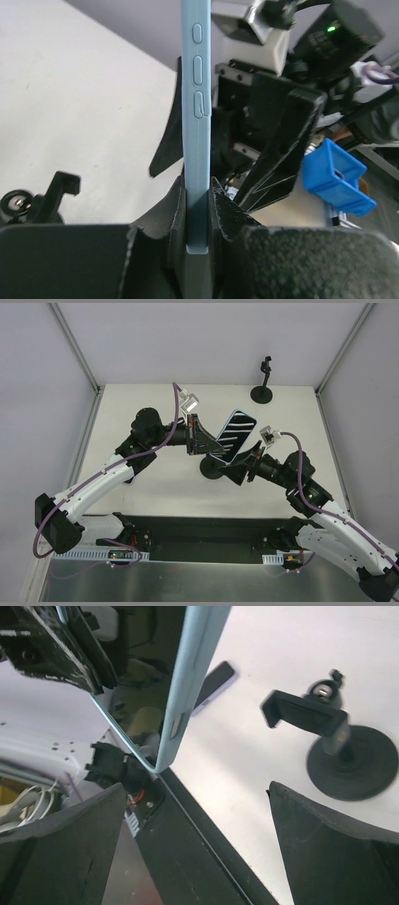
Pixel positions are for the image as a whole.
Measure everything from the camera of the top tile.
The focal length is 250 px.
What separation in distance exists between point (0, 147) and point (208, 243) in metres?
0.427

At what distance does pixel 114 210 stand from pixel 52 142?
0.164 m

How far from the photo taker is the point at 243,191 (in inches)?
7.69

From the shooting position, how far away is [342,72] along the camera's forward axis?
22.9cm

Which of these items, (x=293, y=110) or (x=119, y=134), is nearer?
(x=293, y=110)

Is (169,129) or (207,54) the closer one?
(207,54)

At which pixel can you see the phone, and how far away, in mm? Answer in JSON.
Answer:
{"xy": [195, 112], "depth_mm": 111}

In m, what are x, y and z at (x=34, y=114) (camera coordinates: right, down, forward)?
(-0.301, -0.069, 0.437)

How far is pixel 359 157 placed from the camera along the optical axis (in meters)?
3.119

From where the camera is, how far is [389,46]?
629 mm

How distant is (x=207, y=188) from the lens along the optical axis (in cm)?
12.3

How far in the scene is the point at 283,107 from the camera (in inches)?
7.92

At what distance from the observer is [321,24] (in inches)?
8.24

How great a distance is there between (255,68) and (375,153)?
360.4cm

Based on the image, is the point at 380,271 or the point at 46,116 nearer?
the point at 380,271

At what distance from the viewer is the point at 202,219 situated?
0.408 ft

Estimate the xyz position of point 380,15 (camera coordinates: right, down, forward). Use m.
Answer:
(0.428, -0.330, 0.578)

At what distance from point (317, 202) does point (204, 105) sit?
0.798 metres
